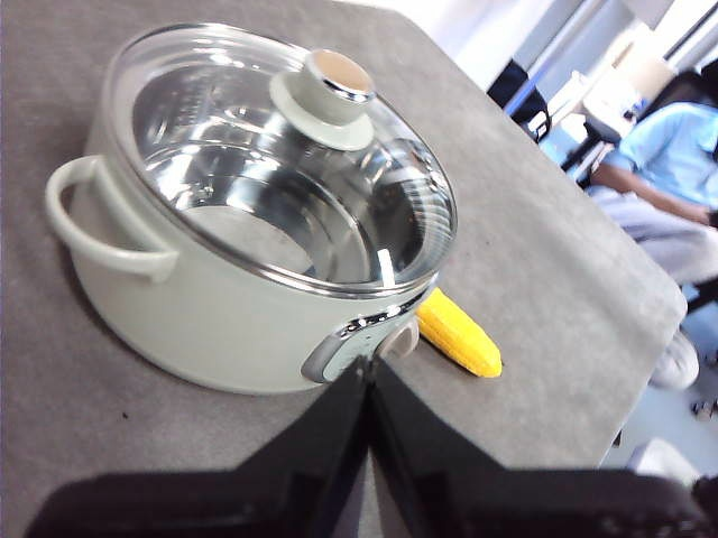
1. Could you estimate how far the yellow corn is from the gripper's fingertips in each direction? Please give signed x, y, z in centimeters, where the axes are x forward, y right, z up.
[33.1, 7.2, -2.4]
